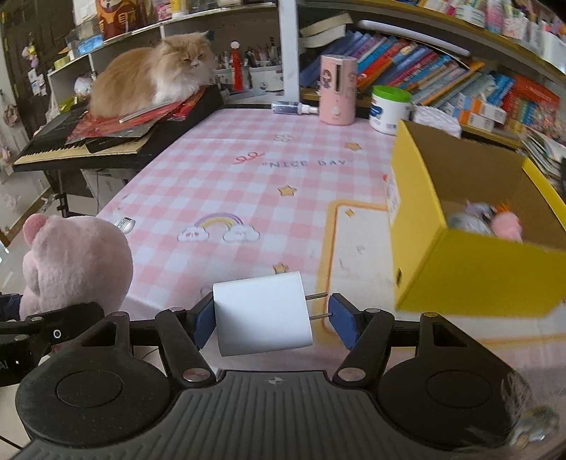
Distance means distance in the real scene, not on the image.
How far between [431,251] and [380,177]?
0.26 meters

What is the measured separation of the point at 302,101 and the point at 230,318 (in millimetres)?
656

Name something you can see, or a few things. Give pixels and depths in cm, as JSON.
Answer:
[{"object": "pink dispenser", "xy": [336, 90], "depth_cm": 50.2}, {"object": "white plug-in charger", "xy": [261, 312], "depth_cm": 12.4}, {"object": "small bottle", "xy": [293, 107], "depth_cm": 59.9}, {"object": "orange cat", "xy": [155, 72], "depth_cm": 53.0}, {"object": "open yellow cardboard box", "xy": [470, 276], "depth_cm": 17.7}, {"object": "green lid", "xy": [391, 93], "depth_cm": 47.3}]

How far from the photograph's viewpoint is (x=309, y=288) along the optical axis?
10.47 inches

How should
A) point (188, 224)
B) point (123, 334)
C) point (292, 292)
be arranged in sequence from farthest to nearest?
point (188, 224), point (292, 292), point (123, 334)

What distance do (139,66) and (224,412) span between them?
77.7 cm

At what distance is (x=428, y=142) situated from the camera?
0.991ft

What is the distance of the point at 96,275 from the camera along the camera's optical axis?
12.1 cm

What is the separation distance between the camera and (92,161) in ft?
1.81

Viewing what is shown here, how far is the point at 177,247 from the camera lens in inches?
12.41

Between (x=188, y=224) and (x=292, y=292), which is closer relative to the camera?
(x=292, y=292)

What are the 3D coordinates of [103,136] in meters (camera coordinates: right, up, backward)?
(-0.390, 0.229, -0.491)

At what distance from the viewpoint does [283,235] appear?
0.32 meters

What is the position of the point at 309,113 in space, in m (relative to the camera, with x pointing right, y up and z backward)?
(0.093, 0.306, -0.615)

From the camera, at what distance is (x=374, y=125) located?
537mm

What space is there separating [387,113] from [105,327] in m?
0.60

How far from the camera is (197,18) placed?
67.9 cm

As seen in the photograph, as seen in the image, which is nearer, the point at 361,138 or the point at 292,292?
the point at 292,292
